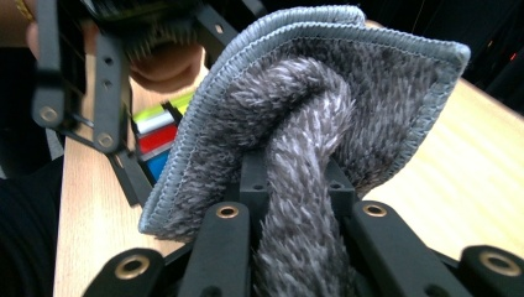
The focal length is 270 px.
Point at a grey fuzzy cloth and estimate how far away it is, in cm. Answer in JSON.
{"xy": [323, 88], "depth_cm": 7.9}
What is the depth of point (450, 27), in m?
1.238
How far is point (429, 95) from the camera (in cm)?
7.4
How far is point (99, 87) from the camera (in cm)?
10.7
